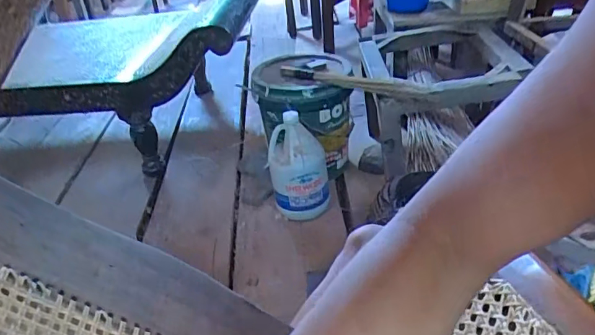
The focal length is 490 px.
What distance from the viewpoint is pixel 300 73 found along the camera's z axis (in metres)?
1.350

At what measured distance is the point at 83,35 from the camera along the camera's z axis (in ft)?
6.239

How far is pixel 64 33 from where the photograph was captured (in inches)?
75.67

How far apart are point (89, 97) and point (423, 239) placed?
1406 millimetres

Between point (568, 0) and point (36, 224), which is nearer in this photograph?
point (36, 224)

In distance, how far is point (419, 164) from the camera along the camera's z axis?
1.431 meters

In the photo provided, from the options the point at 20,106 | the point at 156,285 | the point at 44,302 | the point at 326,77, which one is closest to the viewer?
the point at 44,302

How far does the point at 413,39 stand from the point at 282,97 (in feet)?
1.657

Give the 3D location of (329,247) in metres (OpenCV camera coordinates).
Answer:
(0.084, 0.210, 1.291)

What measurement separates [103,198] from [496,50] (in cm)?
134.2

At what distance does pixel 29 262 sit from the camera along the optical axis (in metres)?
0.452

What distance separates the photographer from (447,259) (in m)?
0.303

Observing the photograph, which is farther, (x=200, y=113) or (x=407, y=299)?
(x=200, y=113)

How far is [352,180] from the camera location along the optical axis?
1490mm

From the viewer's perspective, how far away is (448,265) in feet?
0.997

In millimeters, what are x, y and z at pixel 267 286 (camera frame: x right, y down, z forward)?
(-71, 280, 1149)

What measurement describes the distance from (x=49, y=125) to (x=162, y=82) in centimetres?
87.3

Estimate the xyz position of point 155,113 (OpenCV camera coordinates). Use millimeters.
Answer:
(-552, -208, 1901)

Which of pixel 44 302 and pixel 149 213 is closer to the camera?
pixel 44 302

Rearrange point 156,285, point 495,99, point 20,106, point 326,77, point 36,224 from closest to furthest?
point 36,224 < point 156,285 < point 495,99 < point 326,77 < point 20,106

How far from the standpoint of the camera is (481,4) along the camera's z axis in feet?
5.015

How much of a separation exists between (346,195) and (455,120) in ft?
1.407

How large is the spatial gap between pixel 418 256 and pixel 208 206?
1212 mm
